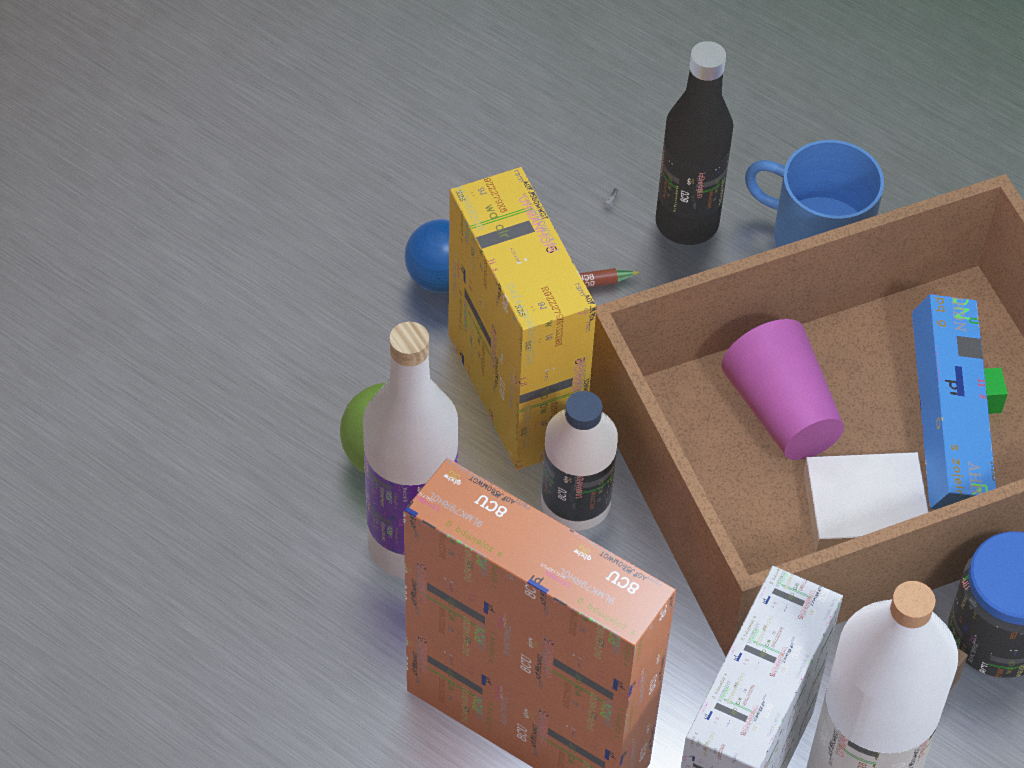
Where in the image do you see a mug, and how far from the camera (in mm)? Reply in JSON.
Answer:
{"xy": [820, 189], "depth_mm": 2484}

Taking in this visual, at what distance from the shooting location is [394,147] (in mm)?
2521

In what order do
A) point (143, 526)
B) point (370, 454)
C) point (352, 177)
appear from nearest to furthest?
point (370, 454) → point (143, 526) → point (352, 177)

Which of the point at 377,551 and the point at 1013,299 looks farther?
the point at 1013,299

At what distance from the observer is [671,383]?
7.782 feet

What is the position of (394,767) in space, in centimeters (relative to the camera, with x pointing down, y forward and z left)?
(31.1, 215.7, 9.5)

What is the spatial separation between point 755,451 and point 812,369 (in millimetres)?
91

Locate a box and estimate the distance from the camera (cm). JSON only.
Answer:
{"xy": [953, 399], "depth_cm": 228.6}

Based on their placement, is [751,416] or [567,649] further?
[751,416]

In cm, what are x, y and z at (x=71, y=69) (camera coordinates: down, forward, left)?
(-30.3, 256.5, 42.4)

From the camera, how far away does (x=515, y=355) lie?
7.196 feet

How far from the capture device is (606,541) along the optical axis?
228.2 cm

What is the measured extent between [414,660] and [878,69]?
2.682ft

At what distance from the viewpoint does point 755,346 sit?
2306 millimetres

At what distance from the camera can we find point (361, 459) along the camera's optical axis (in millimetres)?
2267

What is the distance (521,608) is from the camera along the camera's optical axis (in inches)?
77.32

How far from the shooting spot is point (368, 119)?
99.97 inches

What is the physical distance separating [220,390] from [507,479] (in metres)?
0.27

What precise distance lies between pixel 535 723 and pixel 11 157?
0.80 meters
